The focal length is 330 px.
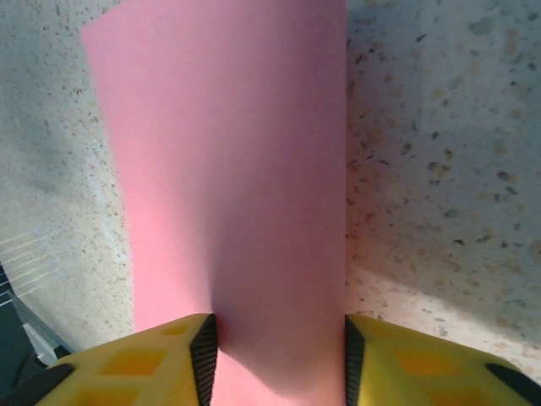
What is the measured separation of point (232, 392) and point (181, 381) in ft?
0.186

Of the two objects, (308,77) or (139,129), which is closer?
(308,77)

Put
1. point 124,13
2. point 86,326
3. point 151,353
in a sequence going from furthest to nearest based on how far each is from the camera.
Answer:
point 86,326
point 124,13
point 151,353

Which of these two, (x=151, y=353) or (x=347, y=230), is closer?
(x=151, y=353)

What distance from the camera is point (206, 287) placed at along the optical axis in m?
0.108

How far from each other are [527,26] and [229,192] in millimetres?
75

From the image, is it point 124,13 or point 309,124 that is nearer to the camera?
point 309,124

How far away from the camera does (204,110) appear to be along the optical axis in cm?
9.4

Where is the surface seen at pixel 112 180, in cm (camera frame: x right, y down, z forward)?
(-9.5, -1.5, 19.5)

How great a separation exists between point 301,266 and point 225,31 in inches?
2.48

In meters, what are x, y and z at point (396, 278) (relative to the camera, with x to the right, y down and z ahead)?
(0.039, 0.022, 0.103)

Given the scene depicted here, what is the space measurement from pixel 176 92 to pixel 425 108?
70mm

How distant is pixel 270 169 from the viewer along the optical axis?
8.5 centimetres

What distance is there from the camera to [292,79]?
0.078 metres

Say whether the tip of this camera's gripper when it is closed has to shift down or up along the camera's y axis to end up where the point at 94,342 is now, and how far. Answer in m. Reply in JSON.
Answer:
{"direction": "down", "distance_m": 0.114}

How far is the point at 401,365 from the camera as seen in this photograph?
2.67 inches

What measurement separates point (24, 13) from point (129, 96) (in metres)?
0.132

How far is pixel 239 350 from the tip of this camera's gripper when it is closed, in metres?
0.015

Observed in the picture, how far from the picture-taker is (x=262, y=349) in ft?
0.310

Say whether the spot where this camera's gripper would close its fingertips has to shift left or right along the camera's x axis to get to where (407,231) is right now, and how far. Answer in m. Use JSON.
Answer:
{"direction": "right", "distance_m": 0.038}

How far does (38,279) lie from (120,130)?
0.390 metres

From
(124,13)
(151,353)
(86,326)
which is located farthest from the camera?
(86,326)

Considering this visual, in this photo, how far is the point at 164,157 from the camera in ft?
0.372

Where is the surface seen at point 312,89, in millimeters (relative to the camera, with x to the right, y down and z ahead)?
(10, -28, 78)

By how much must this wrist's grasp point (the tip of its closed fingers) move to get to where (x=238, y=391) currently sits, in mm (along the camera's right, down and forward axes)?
(-12, 26, 14)

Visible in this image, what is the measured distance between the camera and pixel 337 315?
8.8 cm

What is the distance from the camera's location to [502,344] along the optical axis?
0.295ft
